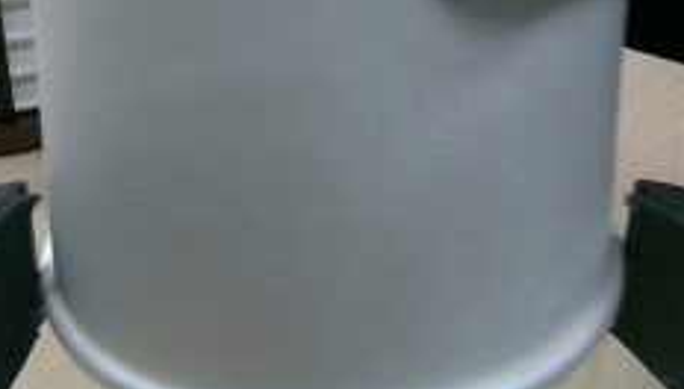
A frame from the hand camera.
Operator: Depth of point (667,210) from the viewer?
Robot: 8.3cm
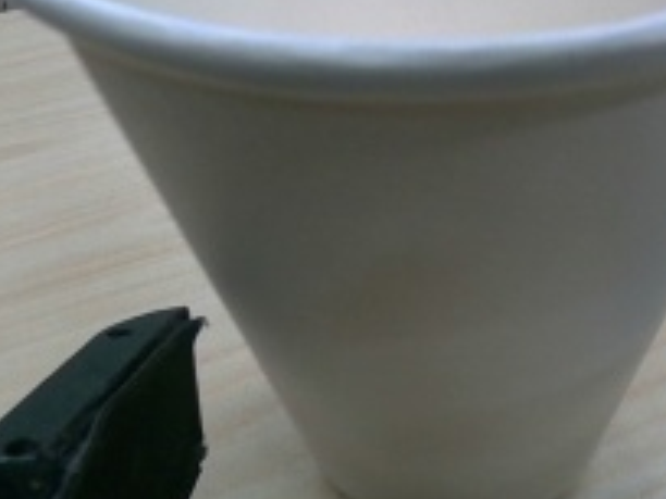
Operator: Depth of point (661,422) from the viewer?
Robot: 14.2cm
